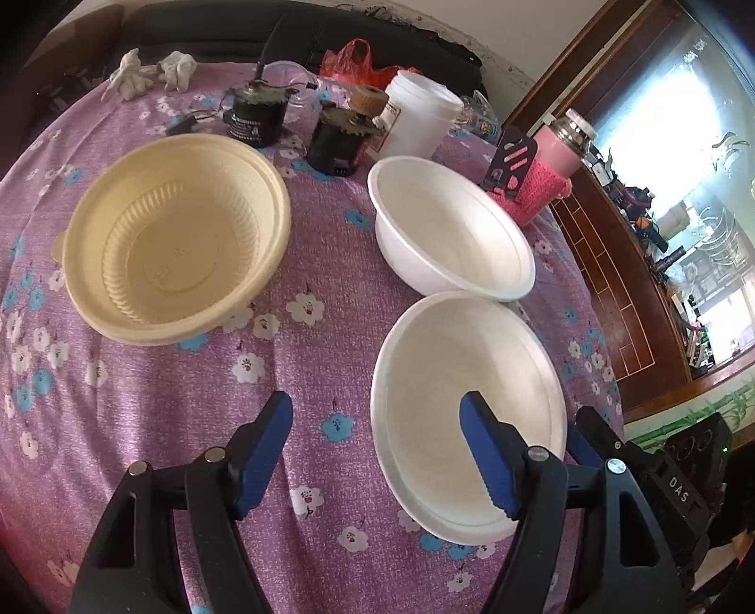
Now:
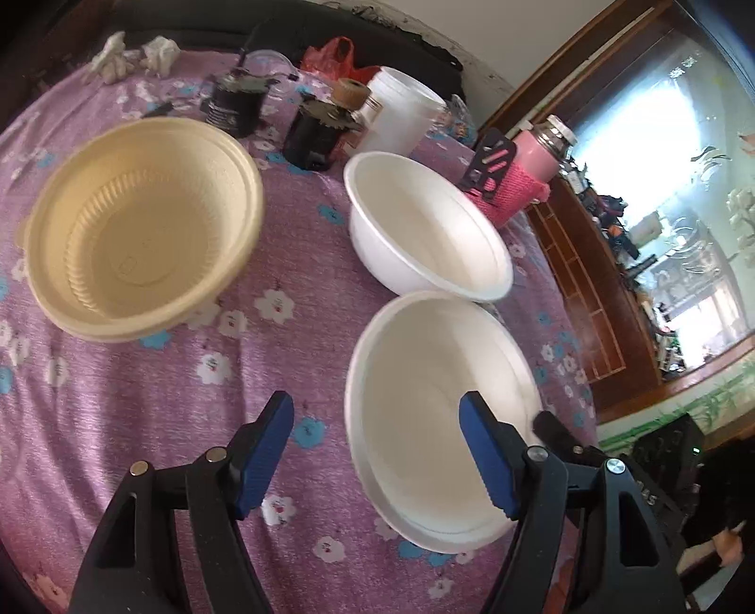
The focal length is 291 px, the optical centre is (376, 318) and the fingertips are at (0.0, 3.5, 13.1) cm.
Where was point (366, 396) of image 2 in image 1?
[390, 394]
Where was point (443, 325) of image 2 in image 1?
[467, 323]
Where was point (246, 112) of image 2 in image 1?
[268, 122]
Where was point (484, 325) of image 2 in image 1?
[508, 323]
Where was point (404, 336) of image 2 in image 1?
[428, 336]
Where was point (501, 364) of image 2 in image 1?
[525, 362]
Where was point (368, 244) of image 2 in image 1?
[392, 247]
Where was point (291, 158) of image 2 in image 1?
[316, 165]
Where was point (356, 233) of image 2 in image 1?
[381, 237]
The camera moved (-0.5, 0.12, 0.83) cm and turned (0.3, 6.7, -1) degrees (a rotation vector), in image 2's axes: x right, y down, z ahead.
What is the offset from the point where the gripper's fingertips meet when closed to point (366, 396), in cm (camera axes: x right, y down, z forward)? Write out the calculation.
In image 1: (390, 394)
Lens distortion: small
Corrected for the turn = (390, 394) rotated by (-0.3, -6.7, 1) degrees = (355, 396)
Disparity in x = 355 - 366 = -11 px
Pixels from centre = 355 - 376 = -21 px
Depth = (focal length * move right - pixels from centre * move ahead) / disparity = (291 * (-0.5) - (-21) * 0.83) / (-11) = (-145.5 - (-17.43)) / (-11) = -128.07 / (-11) = 11.6 cm
Right of the camera: about -0.4 cm
Down from the camera: about 3.3 cm
Offset = (right, down, depth) - fingertips = (-0.4, 3.3, 11.6) - (0.0, 3.5, 13.1) = (-0.4, -0.2, -1.5) cm
Would the fingertips close on that exact spot? yes
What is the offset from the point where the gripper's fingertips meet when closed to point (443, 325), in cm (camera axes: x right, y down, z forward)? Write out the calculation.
In image 1: (467, 323)
Lens distortion: too large to triangulate
Estimated depth: about 17.9 cm
Right of the camera = (x - centre x) * depth / focal length = (443 - 376) * 17.9 / 291 = 4.1 cm
Down from the camera = (y - centre y) * depth / focal length = (325 - 318) * 17.9 / 291 = 0.4 cm
Offset = (right, down, depth) - fingertips = (4.1, 0.4, 17.9) - (0.0, 3.5, 13.1) = (4.1, -3.1, 4.8) cm
Would the fingertips close on that exact spot? no
